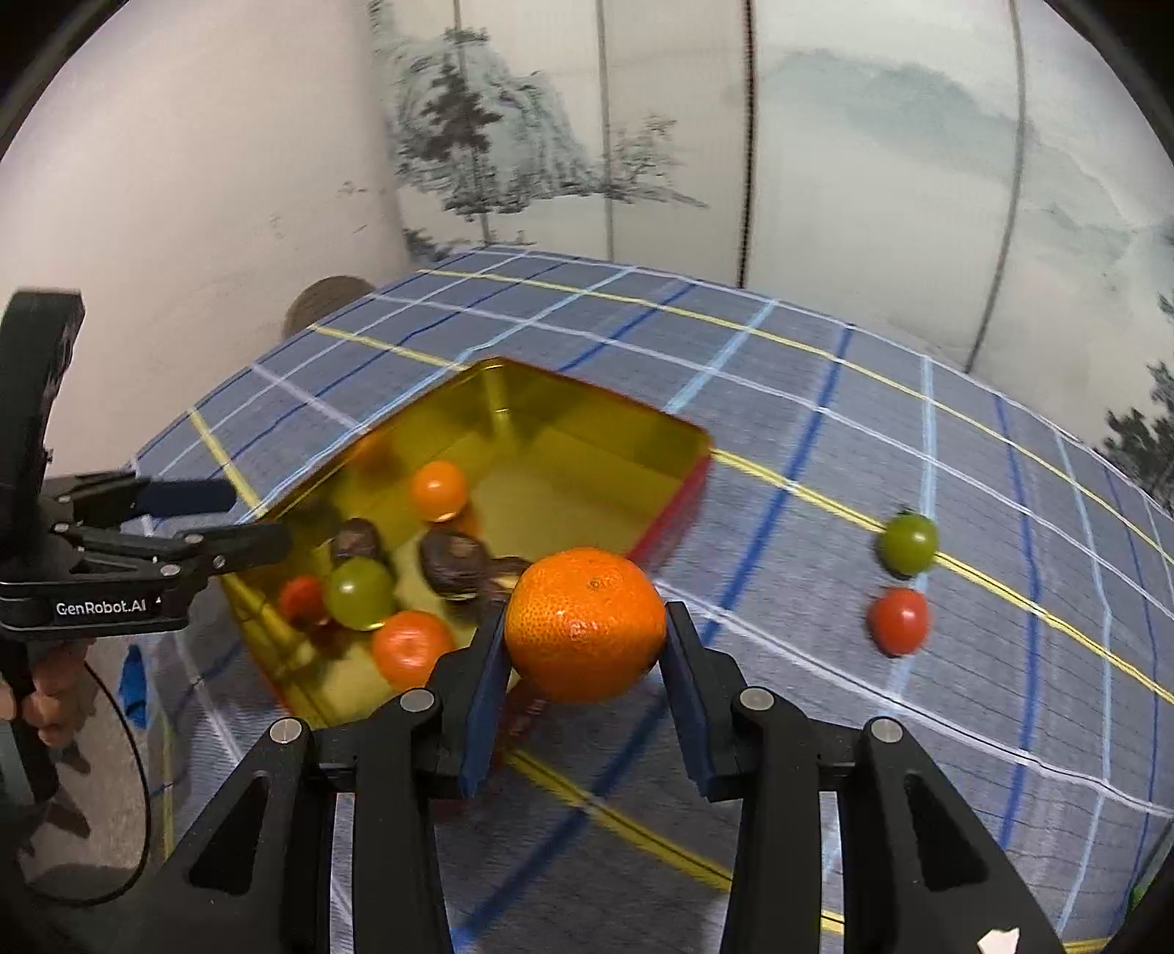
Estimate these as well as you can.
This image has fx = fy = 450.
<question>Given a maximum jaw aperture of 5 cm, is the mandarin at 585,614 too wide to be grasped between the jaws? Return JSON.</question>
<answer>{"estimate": false}</answer>
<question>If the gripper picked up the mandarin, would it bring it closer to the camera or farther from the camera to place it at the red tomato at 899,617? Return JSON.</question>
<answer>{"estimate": "farther"}</answer>
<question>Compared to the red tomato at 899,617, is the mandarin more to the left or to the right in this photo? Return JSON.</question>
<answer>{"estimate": "left"}</answer>
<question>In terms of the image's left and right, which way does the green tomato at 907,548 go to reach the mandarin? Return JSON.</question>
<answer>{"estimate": "left"}</answer>
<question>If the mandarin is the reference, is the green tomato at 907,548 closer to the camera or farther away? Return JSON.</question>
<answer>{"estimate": "farther"}</answer>
